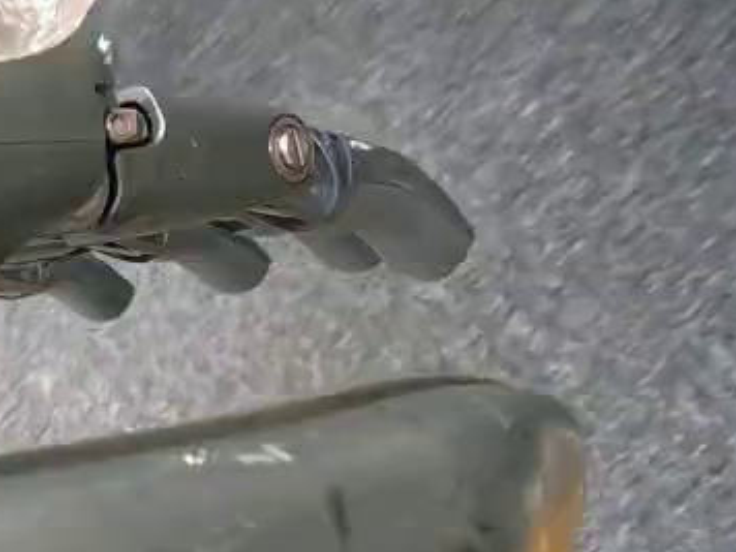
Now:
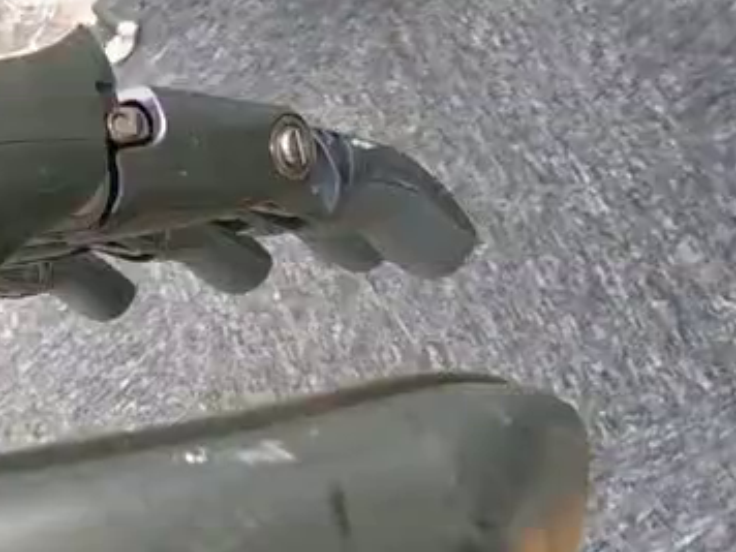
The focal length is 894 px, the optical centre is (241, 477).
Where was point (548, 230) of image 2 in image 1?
[397, 319]
